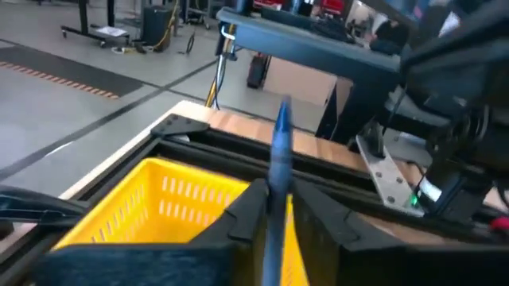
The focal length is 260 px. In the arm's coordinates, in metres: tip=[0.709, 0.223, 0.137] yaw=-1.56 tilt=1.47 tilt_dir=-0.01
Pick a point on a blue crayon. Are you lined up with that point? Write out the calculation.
Blue crayon: at (278, 171)
Where the gripper would land if lowered straight down: (280, 190)
Gap right in the picture: about -0.004 m
Gap up in the picture: about -0.001 m
Picture right, in the arm's axes = (cos(yaw), sin(yaw)) = (cos(-1.56), sin(-1.56)) = (0.011, -1.000)
Picture up, in the arm's axes = (-sin(yaw), cos(yaw)) = (1.000, 0.011)
Move = gap right * picture right + gap up * picture up = -0.004 * (0.011, -1.000) + (-0.001) * (1.000, 0.011) = (-0.001, 0.004) m
New position = tip + move = (0.709, 0.223) + (-0.001, 0.004) = (0.708, 0.227) m
Distance to move = sqrt((-0.001)^2 + 0.004^2) = 0.004 m
Lined up (within 0.02 m)? 0.004 < 0.02, so yes
